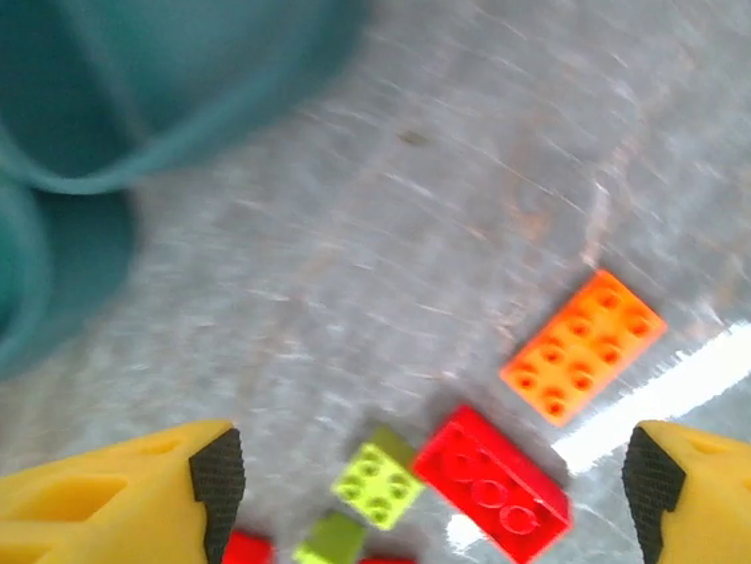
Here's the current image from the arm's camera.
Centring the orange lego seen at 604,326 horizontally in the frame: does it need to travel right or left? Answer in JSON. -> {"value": "left"}
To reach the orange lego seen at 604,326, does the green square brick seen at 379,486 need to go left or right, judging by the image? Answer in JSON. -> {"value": "right"}
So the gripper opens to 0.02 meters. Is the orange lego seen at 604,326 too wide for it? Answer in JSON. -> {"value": true}
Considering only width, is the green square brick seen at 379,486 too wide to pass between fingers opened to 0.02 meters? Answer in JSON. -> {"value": true}
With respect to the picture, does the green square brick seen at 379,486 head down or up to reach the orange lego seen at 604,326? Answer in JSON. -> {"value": "up"}
